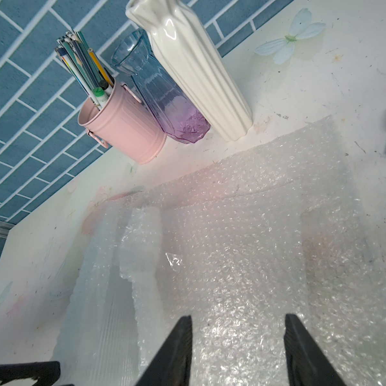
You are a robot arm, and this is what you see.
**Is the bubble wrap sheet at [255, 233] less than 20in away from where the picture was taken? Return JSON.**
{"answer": true}

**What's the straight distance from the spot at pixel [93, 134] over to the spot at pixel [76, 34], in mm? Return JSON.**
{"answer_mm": 135}

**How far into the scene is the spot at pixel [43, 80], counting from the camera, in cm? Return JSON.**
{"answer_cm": 49.6}

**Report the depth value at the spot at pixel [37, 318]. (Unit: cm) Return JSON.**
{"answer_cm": 46.8}

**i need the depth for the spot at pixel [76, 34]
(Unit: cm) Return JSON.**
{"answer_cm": 36.9}

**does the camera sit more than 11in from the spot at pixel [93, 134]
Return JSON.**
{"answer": true}

